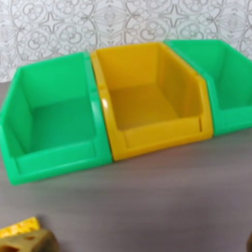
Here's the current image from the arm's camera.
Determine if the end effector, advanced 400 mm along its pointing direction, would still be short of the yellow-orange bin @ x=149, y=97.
No
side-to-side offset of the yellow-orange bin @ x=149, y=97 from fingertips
Left by 12 mm
